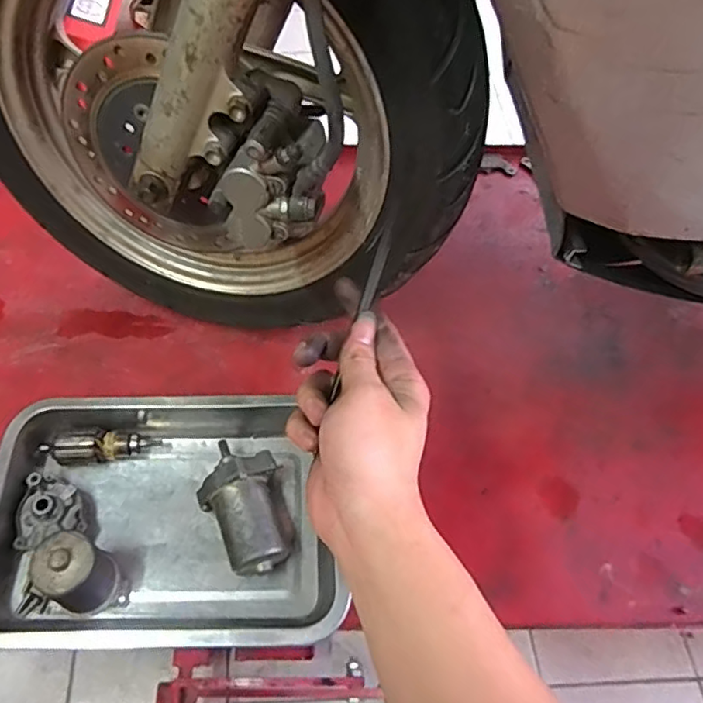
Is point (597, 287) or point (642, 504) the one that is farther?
point (597, 287)

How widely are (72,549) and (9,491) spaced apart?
0.109m

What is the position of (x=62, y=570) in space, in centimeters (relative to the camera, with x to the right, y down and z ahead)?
(-22.0, 16.6, 44.1)

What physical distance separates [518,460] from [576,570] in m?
0.105

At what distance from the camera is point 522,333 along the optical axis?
2.186 ft

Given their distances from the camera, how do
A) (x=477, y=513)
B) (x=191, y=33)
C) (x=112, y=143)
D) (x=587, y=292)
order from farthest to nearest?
(x=587, y=292), (x=477, y=513), (x=112, y=143), (x=191, y=33)

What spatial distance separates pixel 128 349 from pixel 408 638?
1.504 feet

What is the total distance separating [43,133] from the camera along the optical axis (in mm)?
503

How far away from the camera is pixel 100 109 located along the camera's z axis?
1.422ft

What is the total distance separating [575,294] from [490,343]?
0.127 metres

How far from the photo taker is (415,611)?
286mm

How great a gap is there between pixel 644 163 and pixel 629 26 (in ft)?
0.243

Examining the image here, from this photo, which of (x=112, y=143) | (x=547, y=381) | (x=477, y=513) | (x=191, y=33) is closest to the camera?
(x=191, y=33)

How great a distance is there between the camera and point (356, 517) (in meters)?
0.306

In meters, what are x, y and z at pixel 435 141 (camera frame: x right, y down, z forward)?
(0.057, -0.147, 0.416)

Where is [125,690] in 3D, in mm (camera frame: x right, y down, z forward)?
(-290, 432, 752)

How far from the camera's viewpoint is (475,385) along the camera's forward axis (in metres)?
0.628

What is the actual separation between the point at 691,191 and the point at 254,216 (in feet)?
0.850

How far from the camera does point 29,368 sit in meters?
0.616

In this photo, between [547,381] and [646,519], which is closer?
[646,519]

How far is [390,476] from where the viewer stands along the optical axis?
30.8cm

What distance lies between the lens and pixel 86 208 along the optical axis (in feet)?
1.814

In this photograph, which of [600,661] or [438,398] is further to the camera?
[600,661]
